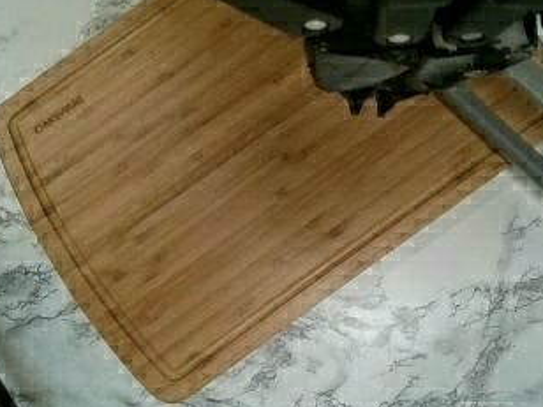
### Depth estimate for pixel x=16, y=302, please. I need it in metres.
0.457 metres

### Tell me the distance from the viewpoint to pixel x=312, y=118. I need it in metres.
0.438 metres

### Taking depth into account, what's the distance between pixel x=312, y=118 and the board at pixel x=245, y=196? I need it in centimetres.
8.3 centimetres

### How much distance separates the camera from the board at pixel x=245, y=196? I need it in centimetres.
43.6 centimetres

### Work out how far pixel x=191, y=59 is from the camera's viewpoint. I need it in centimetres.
45.7 centimetres

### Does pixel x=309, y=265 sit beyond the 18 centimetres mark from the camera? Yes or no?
Yes

